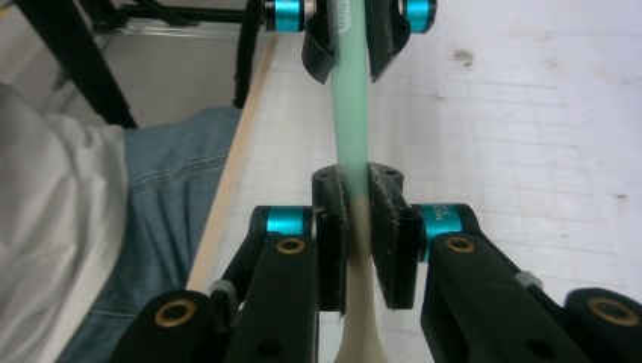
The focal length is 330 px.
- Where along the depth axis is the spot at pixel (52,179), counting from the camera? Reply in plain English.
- Roughly 26.0 centimeters.
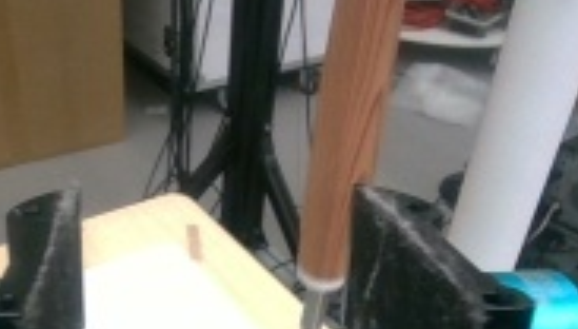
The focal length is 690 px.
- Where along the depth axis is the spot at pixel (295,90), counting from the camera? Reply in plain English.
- Roughly 259.7 centimeters.
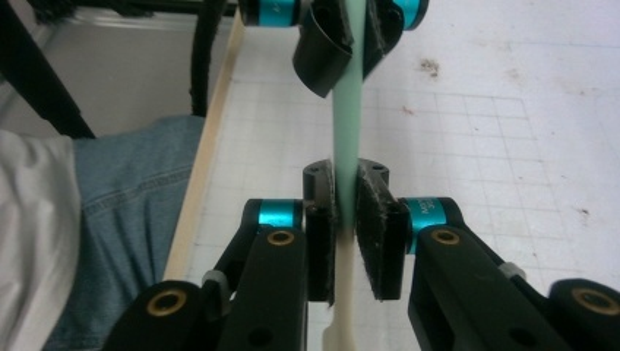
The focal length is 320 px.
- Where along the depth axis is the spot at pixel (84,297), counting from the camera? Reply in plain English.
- Roughly 25.5 centimeters.
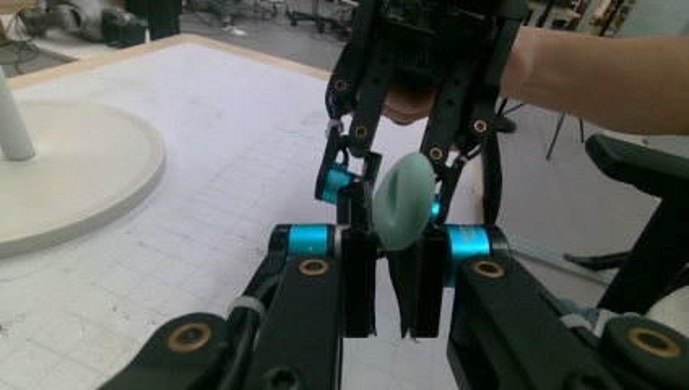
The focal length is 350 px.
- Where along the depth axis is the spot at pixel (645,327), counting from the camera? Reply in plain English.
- Roughly 5.5 centimeters.
